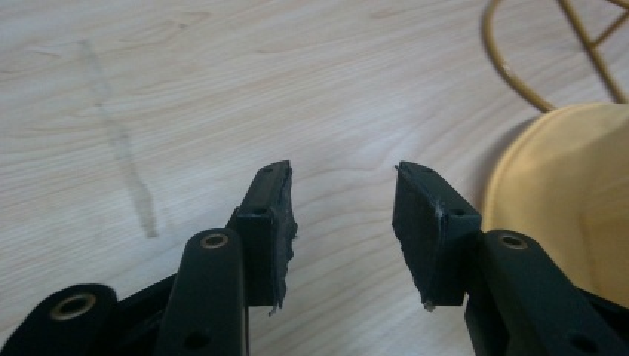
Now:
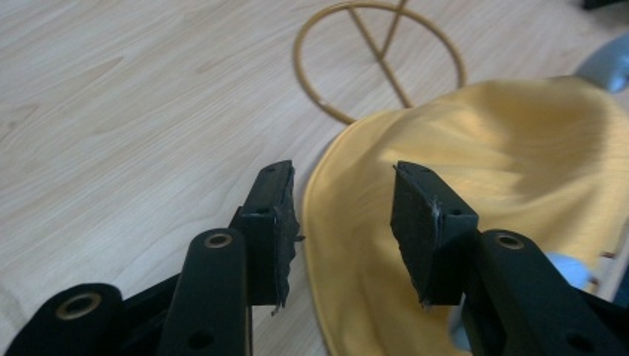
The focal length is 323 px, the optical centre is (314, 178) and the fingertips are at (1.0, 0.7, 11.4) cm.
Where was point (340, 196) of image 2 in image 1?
[554, 184]
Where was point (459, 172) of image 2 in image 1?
out of view
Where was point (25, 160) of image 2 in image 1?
[187, 62]
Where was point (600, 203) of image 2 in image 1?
out of view
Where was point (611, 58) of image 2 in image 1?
out of view
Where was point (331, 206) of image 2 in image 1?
[534, 193]
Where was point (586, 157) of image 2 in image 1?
out of view
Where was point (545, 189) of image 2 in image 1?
out of view
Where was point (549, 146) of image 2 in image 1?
out of view
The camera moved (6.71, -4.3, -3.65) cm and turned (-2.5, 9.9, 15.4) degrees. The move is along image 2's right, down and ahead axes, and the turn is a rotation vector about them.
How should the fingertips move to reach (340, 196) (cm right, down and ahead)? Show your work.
In image 1: (554, 184)
Lens distortion: small
Without the rotation = (554, 184) rotated by (2.5, -9.9, -15.4) degrees = (470, 119)
Disparity in x = 470 - 340 = 130 px
Pixels from centre = 470 - 314 = 156 px
Depth = (focal length * move right - pixels from centre * move ahead) / disparity = (323 * 6.71 - 156 * (-3.65)) / 130 = (2167.33 - (-569.4)) / 130 = 2736.73 / 130 = 21.1 cm
Right of the camera = (x - centre x) * depth / focal length = (340 - 314) * 21.1 / 323 = 1.7 cm
Down from the camera = (y - centre y) * depth / focal length = (196 - 178) * 21.1 / 323 = 1.2 cm
From the fingertips = (right, down, depth) - fingertips = (1.7, 1.2, 21.1) - (1.0, 0.7, 11.4) = (0.7, 0.5, 9.7) cm
Is that point where the fingertips would close? no
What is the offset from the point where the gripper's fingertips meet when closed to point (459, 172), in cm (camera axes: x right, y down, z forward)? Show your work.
In image 1: out of view, so can't triangulate
Estimated depth ~ 14.7 cm
Right of the camera = (x - centre x) * depth / focal length = (459 - 314) * 14.7 / 323 = 6.6 cm
Down from the camera = (y - centre y) * depth / focal length = (172 - 178) * 14.7 / 323 = -0.3 cm
From the fingertips = (right, down, depth) - fingertips = (6.6, -0.3, 14.7) - (1.0, 0.7, 11.4) = (5.6, -1.0, 3.3) cm
Is that point where the fingertips would close? no
